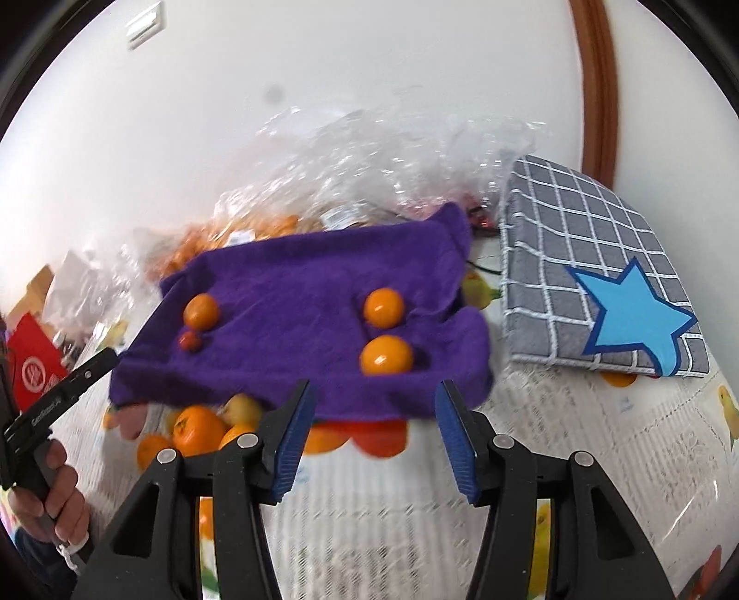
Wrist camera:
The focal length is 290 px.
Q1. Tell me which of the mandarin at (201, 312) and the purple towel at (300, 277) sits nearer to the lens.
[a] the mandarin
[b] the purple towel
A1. [a] the mandarin

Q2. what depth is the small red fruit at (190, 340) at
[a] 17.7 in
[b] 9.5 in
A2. [b] 9.5 in

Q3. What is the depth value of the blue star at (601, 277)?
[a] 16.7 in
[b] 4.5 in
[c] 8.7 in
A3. [c] 8.7 in

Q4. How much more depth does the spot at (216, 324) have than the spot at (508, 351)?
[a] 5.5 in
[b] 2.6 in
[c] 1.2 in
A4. [b] 2.6 in

